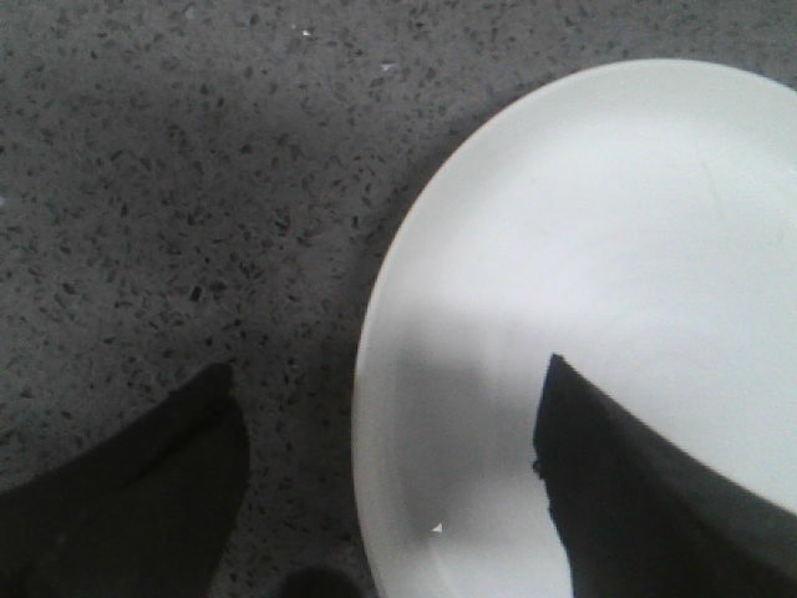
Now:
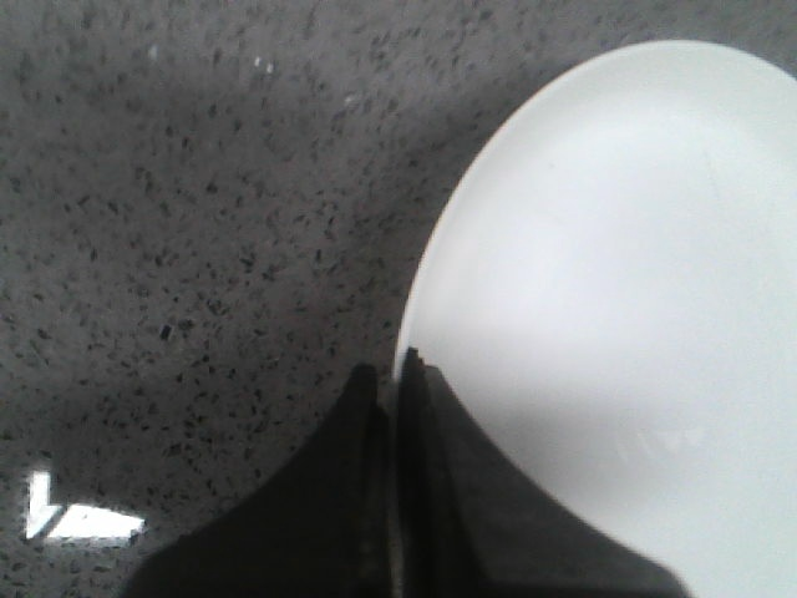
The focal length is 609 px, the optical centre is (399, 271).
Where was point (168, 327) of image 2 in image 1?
[199, 288]
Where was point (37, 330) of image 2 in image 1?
[63, 284]
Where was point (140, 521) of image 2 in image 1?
hidden
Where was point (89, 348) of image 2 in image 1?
[115, 305]
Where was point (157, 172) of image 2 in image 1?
[193, 126]
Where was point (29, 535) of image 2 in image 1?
hidden
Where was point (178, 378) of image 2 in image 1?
[208, 341]
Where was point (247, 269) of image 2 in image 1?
[283, 231]
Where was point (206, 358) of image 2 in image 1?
[235, 323]
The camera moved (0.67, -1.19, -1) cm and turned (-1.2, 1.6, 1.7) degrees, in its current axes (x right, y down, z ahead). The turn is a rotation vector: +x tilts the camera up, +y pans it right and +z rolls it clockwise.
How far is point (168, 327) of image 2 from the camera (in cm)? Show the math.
Match in image 1: (199, 288)
Lens distortion: small
Corrected for the turn = (199, 288) rotated by (1.2, -1.6, -1.7) degrees = (180, 282)
Parallax in y = 282 - 327 = -45 px
Pixels from centre = 282 - 271 = 11 px
Depth = (focal length × move down - pixels from centre × move ahead) / parallax = (609 × (-1.19) - 11 × (-1)) / (-45) = (-724.71 - (-11)) / (-45) = -713.71 / (-45) = 15.9 cm
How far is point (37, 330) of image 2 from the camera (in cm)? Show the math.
Match in image 1: (63, 284)
Lens distortion: small
Corrected for the turn = (63, 284) rotated by (1.2, -1.6, -1.7) degrees = (41, 282)
Parallax in y = 282 - 330 = -48 px
Pixels from centre = 282 - 271 = 11 px
Depth = (focal length × move down - pixels from centre × move ahead) / parallax = (609 × (-1.19) - 11 × (-1)) / (-48) = (-724.71 - (-11)) / (-48) = -713.71 / (-48) = 14.9 cm
